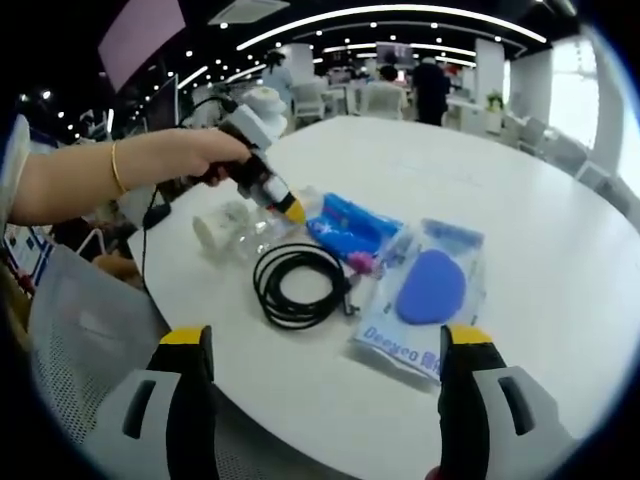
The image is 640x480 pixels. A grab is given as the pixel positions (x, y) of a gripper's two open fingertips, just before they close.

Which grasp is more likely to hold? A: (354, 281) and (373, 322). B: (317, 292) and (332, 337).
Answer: B

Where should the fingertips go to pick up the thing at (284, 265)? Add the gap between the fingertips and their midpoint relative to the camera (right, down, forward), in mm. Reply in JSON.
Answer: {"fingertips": [[251, 299], [292, 287]], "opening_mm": 52, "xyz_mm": [-63, 68, 240]}

